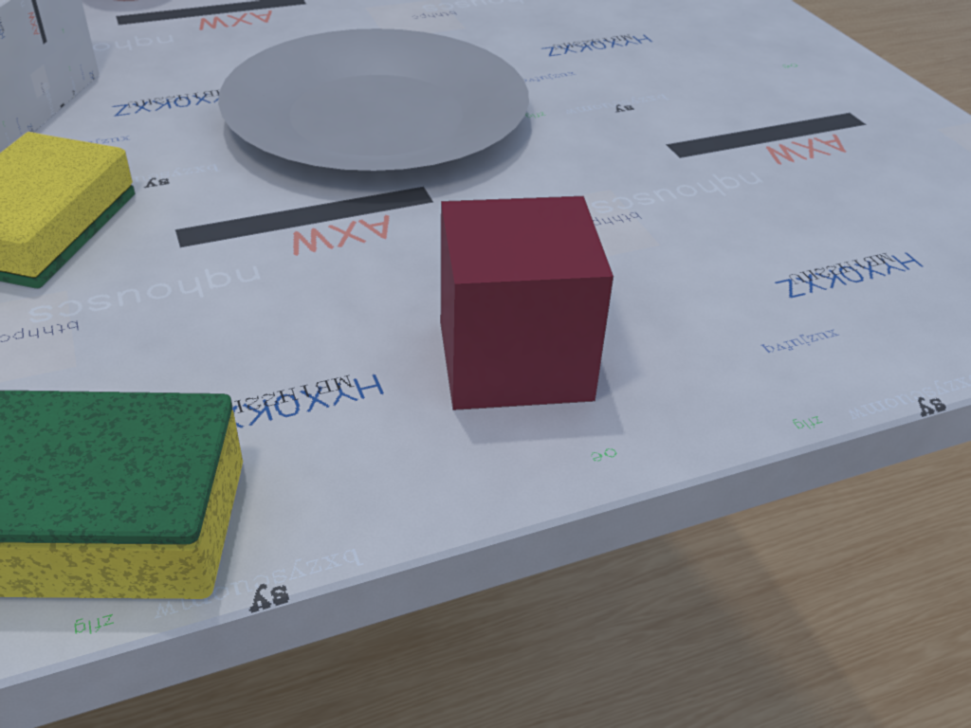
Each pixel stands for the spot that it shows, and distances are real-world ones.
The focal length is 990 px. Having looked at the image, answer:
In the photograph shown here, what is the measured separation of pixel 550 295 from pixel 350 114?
26.6 centimetres

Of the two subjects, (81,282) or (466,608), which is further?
(466,608)

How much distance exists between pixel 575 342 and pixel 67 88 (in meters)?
0.379

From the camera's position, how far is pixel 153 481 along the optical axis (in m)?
0.322

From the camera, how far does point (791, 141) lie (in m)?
0.583

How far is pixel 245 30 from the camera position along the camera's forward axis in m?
0.674

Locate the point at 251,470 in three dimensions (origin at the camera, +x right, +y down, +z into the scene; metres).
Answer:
(-0.089, 0.041, 0.374)

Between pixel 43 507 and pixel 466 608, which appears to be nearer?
pixel 43 507

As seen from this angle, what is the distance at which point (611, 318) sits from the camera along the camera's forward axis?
451 millimetres

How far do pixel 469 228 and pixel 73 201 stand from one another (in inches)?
8.02

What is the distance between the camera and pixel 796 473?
40.2cm

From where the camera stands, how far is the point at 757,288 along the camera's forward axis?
1.549 feet

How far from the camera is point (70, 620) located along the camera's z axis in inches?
12.70

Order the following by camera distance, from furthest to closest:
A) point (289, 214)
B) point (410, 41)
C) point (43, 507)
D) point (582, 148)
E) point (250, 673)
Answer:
point (250, 673) > point (410, 41) > point (582, 148) > point (289, 214) > point (43, 507)

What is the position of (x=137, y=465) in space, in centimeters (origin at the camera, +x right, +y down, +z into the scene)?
(-11.5, 3.4, 32.6)

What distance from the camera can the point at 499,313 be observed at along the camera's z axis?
372mm

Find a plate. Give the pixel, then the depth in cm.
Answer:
[374,99], 59.7 cm

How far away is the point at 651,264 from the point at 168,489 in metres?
0.263
